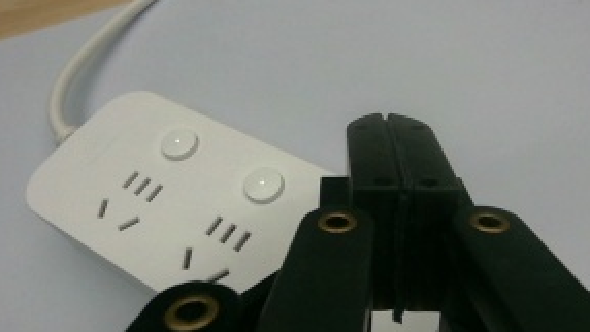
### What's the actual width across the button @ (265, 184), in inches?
0.6 inches

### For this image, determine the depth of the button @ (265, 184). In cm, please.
16.6 centimeters

